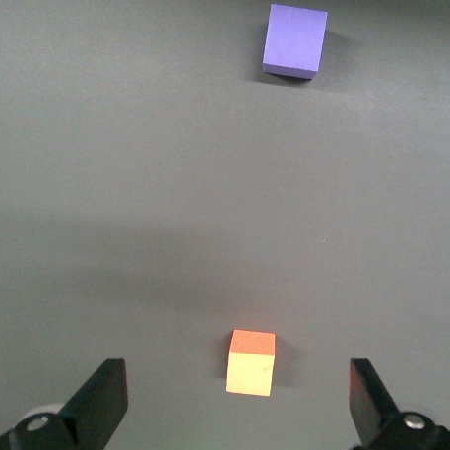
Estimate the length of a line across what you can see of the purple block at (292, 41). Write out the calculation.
Actual size ≈ 6.1 cm
Edges: (266, 37), (322, 46)
Size in the image = √((322 − 266)² + (46 − 37)²) = 57 px
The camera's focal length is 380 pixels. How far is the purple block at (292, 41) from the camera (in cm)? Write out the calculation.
Depth = focal length × actual size / size in the image = 380 × 6.1 / 57 = 40.7 cm
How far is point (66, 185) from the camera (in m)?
0.514
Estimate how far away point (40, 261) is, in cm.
54.2
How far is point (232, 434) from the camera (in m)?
0.599
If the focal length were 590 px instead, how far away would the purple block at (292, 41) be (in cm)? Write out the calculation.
Depth = focal length × actual size / size in the image = 590 × 6.1 / 57 = 63.1 cm
